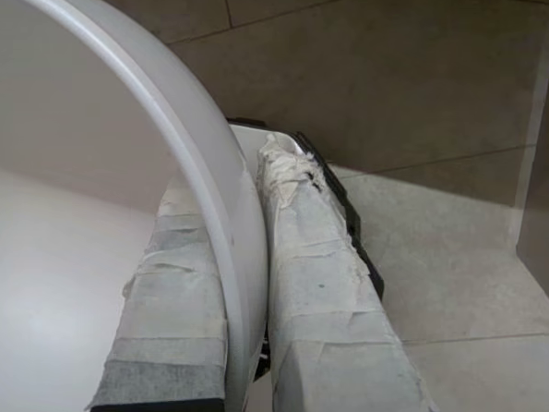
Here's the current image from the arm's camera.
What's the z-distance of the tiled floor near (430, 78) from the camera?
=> Looks like 1.140 metres.
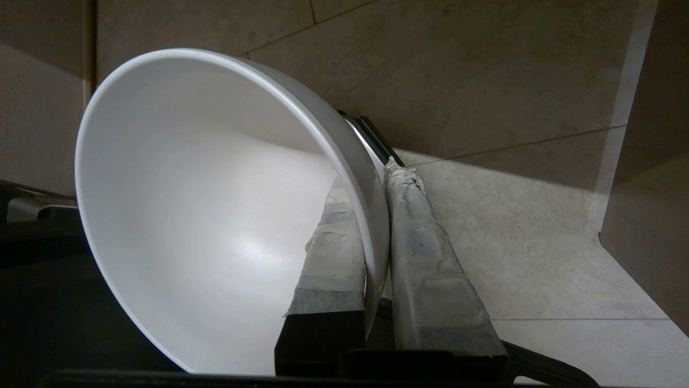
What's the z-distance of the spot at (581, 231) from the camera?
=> Looks like 0.621 metres.
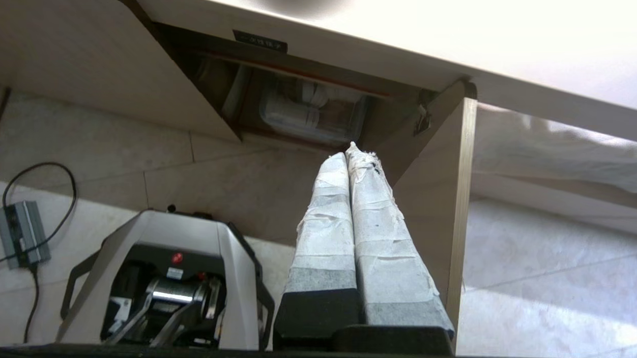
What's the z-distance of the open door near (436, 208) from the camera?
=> Looks like 0.408 metres.
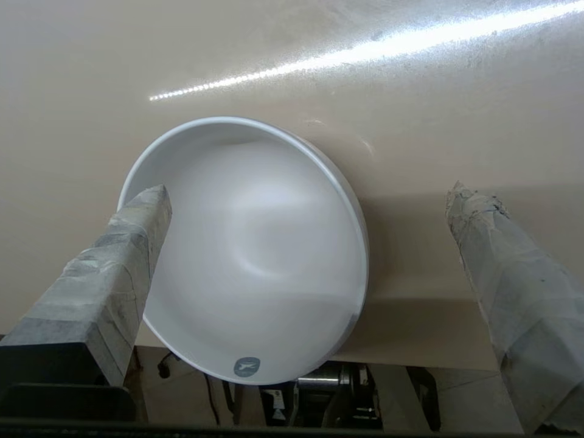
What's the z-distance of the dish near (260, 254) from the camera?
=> Looks like 0.204 metres.
